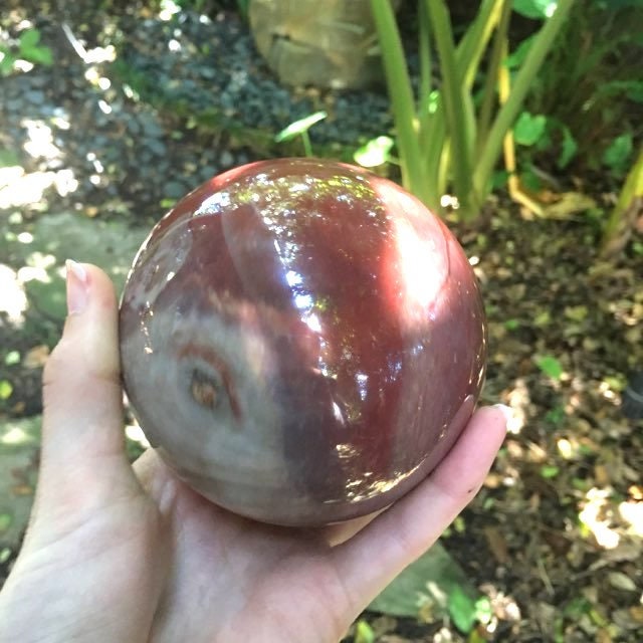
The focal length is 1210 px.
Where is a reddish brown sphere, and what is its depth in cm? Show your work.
Pixel: (301, 340)
Endpoints: (172, 210), (428, 472)
Size in pixels = √((428 - 172)² + (472 - 210)²) = 366 px
Real size ≈ 9.4 cm
Distance from the camera = focal length × real size / size in pixels = 1210 × 9.4 / 366 = 31.1 cm
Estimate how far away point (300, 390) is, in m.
0.301
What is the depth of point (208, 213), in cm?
32.0
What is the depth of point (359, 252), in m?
0.308
